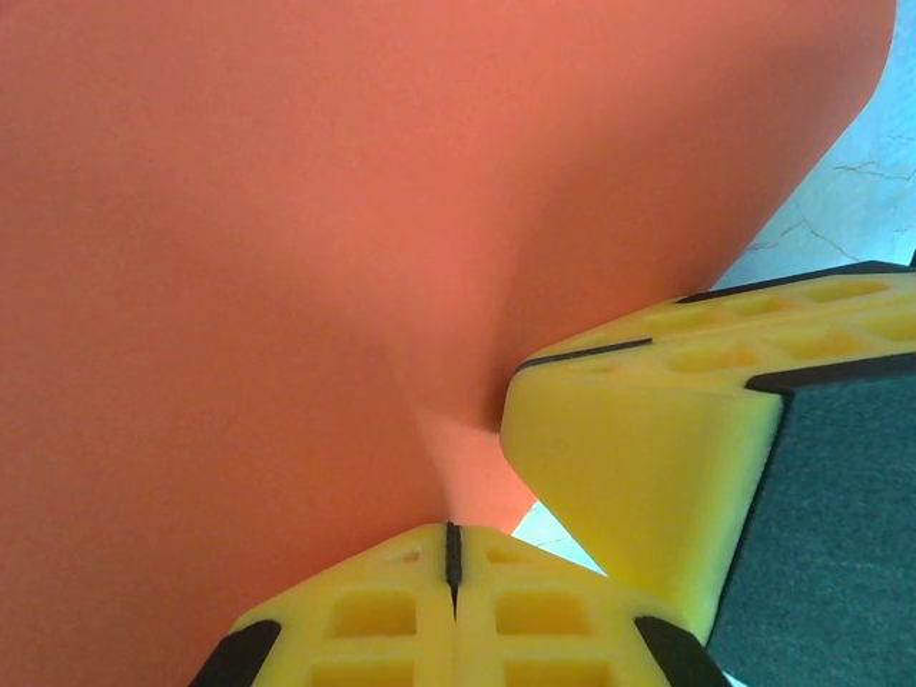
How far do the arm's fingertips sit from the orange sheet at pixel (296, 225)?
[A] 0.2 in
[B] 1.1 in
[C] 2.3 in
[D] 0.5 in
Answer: C
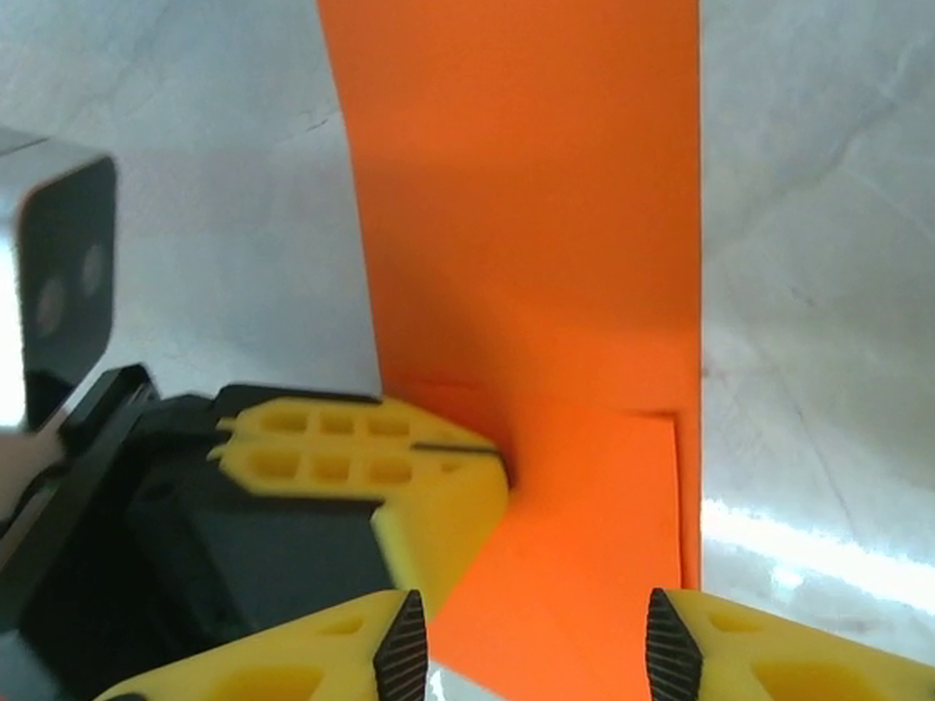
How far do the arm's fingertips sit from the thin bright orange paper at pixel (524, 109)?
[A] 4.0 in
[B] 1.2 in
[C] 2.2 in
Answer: A
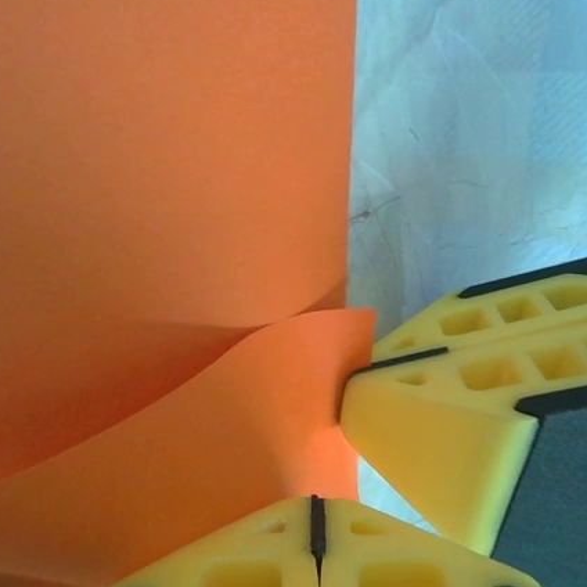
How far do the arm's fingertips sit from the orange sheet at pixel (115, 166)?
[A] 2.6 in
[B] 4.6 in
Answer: A
